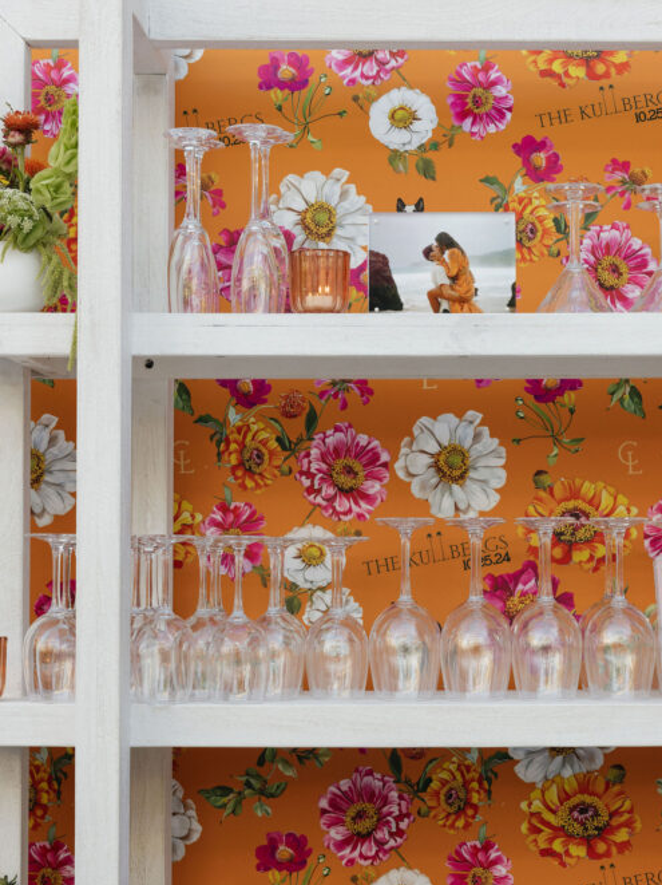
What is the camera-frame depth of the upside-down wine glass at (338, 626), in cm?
181.2
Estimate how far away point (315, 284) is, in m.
1.81
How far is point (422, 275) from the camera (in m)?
2.02
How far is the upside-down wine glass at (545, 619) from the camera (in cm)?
181.3
